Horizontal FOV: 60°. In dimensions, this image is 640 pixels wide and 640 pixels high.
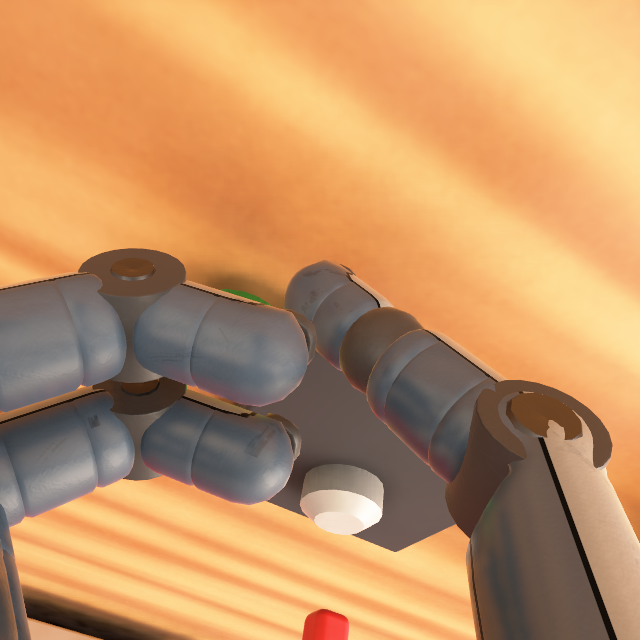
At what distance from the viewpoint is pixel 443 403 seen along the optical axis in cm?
8.9

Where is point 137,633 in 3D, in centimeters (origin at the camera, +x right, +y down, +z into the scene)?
(-14.8, 25.4, 44.9)

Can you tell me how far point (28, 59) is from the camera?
0.118 m

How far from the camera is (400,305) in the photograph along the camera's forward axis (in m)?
0.153

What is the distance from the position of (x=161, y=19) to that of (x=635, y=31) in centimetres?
8.8

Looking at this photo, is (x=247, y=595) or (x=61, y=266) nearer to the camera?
(x=61, y=266)

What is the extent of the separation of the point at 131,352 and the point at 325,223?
67 millimetres

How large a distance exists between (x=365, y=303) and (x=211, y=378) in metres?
0.040

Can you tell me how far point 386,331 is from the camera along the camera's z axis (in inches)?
4.04

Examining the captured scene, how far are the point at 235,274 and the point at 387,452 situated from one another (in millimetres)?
82

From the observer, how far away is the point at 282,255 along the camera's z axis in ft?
0.480

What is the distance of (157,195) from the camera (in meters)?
0.138

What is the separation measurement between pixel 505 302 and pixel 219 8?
97 mm

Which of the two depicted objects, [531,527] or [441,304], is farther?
[441,304]

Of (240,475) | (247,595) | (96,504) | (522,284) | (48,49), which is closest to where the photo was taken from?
(240,475)

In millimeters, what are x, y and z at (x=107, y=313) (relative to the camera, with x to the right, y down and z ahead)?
(-31, -1, 80)

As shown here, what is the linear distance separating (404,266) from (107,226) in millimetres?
79

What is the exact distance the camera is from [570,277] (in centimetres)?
13.8

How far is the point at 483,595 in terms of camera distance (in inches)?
2.62

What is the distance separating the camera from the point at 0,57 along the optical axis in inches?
4.66

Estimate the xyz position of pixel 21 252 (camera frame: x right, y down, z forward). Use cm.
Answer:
(-8.6, -1.9, 15.9)

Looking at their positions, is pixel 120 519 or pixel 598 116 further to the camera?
pixel 120 519

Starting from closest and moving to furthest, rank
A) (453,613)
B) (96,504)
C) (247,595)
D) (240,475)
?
1. (240,475)
2. (96,504)
3. (453,613)
4. (247,595)
